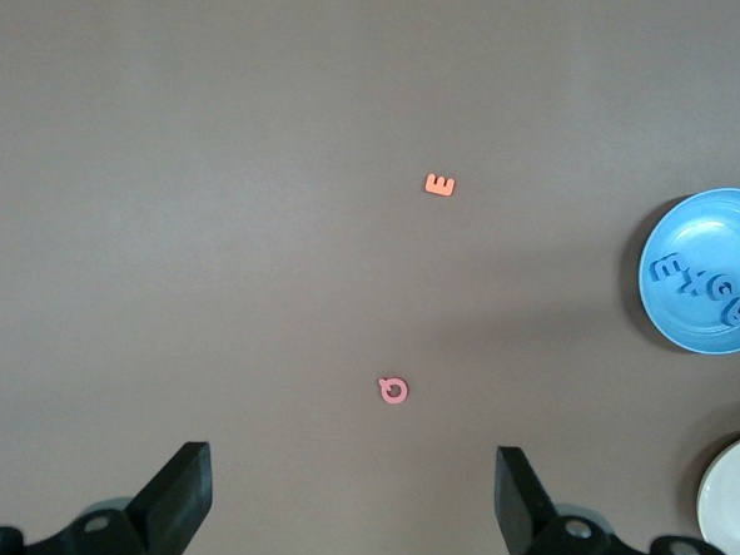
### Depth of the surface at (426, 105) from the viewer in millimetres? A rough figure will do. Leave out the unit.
579

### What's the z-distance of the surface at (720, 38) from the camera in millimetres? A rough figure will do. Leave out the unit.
562

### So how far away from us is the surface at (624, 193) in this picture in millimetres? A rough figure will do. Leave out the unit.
581

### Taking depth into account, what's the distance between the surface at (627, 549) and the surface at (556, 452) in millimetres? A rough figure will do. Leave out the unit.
567

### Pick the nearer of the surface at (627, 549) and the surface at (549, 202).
surface at (627, 549)

